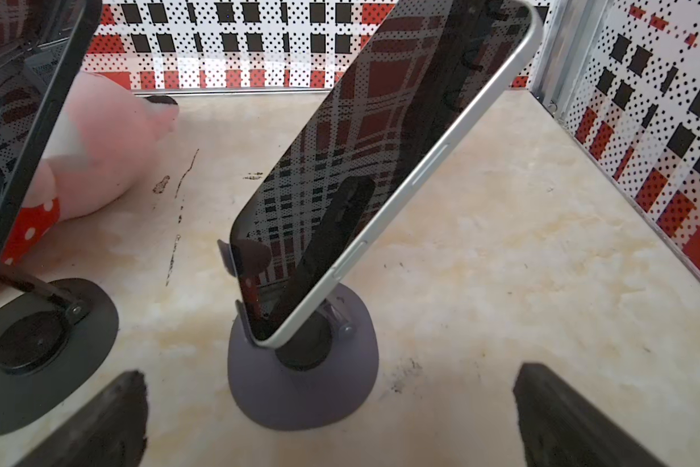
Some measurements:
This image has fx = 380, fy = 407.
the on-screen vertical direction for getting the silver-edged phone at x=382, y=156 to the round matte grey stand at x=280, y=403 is down
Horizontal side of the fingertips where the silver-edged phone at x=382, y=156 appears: right
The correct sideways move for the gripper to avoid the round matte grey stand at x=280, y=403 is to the right.
